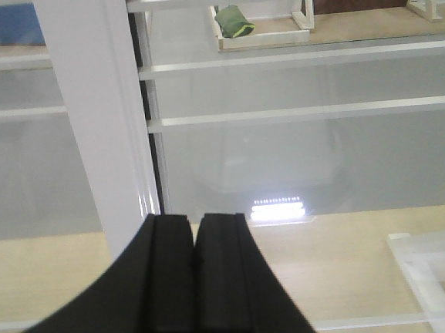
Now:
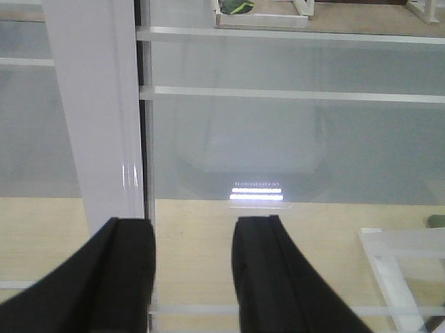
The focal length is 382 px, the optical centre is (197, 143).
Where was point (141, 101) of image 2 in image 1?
[150, 134]
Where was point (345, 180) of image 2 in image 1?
[364, 189]
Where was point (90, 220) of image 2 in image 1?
[114, 253]
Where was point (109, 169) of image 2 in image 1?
[127, 201]
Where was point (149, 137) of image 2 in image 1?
[163, 166]
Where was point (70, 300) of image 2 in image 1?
on the gripper
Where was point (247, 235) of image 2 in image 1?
on the gripper
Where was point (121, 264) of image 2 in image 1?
on the gripper
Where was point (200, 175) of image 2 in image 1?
[217, 198]
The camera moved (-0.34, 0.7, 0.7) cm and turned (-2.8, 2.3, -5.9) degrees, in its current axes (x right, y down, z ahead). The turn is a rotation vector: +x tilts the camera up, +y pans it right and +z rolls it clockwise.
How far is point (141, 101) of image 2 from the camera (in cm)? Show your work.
In image 1: (150, 134)
Lens distortion: small
With the camera's turn undone = (150, 134) rotated by (2.8, -2.3, 5.9) degrees = (136, 110)
Parallax in y = 110 - 101 = 9 px, too small to triangulate
Depth by eye ≈ 40.7 cm
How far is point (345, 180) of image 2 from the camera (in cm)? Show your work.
In image 1: (364, 189)
Lens distortion: small
With the camera's turn undone = (364, 189) rotated by (2.8, -2.3, 5.9) degrees = (341, 185)
Parallax in y = 185 - 180 = 5 px, too small to triangulate
Depth by eye ≈ 51.5 cm
